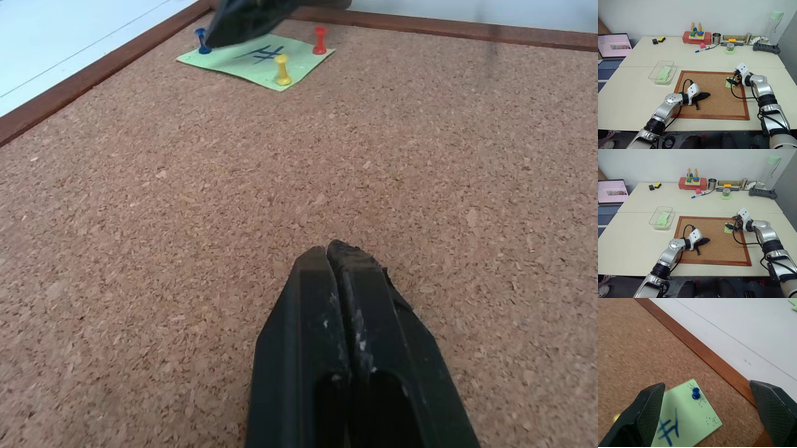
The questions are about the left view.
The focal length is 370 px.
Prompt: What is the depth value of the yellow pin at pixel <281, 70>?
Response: About 179 mm from the camera.

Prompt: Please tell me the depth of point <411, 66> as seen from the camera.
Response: About 185 mm.

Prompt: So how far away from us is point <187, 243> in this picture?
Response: I'd estimate 116 mm.

